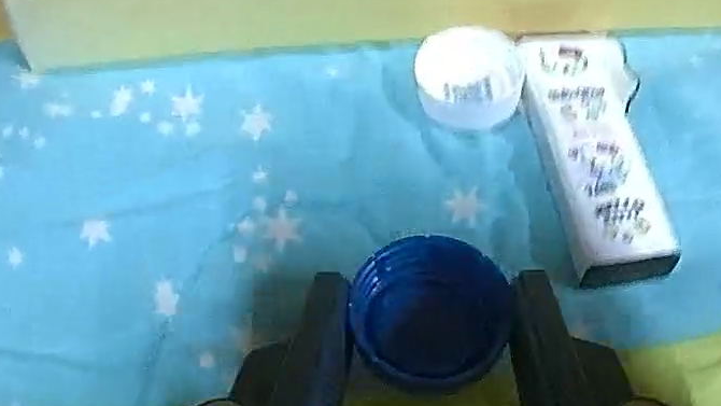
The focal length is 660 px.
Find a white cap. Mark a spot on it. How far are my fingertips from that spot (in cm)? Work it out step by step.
Where the fingertips would meet: pixel (432, 291), depth ≈ 13.1 cm
White cap: pixel (470, 77), depth ≈ 18.3 cm
Ahead = object depth − fingertip depth = 18.3 − 13.1 = 5.2 cm
Right of the fingertips ≈ 1.0 cm
Down from the fingertips ≈ -4.6 cm
Distance = √(ahead² + right² + down²) = √(5.2² + 1.0² + (-4.6)²) = 7.0 cm
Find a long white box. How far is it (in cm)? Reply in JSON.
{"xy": [598, 158], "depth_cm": 16.8}
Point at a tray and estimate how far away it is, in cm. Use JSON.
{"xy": [421, 3], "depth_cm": 19.1}
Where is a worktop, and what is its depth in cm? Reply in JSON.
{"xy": [65, 184], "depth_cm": 15.5}
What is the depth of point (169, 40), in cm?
18.2
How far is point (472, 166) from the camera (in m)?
0.17
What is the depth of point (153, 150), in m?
0.17
